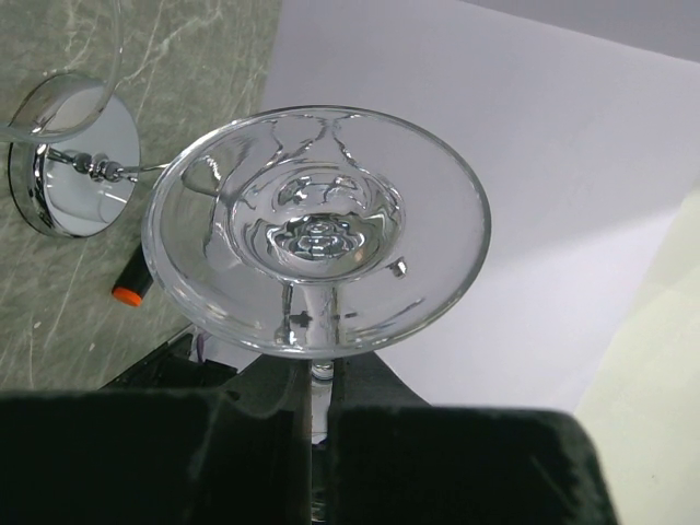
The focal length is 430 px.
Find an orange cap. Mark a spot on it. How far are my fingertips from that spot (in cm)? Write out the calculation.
Where the fingertips would meet: pixel (331, 316), depth ≈ 14.9 cm
Orange cap: pixel (129, 298), depth ≈ 51.7 cm
Ahead = object depth − fingertip depth = 51.7 − 14.9 = 36.8 cm
Right of the fingertips ≈ -26.0 cm
Down from the fingertips ≈ 2.2 cm
Total distance = √(ahead² + right² + down²) = √(36.8² + (-26.0)² + 2.2²) = 45.1 cm
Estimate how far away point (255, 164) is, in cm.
14.5
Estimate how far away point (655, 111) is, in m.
0.810
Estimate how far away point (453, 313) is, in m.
0.973
